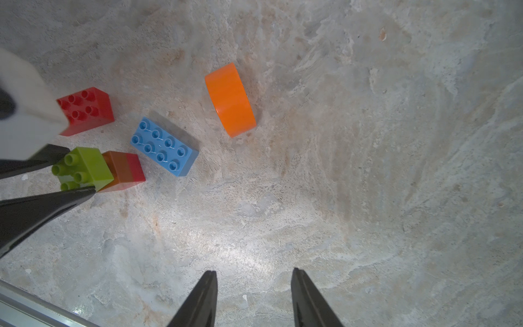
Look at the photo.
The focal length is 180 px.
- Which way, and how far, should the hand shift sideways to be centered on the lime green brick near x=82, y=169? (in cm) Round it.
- left: 16 cm
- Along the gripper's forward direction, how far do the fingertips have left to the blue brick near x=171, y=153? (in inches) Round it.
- 5 in
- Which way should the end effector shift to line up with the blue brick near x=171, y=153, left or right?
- left
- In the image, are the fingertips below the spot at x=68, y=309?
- no
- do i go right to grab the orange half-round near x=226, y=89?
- no
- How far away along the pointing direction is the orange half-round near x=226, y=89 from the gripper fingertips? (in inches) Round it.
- 5 in
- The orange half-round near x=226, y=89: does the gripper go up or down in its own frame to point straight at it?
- up
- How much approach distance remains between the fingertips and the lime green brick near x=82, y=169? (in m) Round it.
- 0.09 m
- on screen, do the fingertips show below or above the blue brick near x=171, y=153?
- below
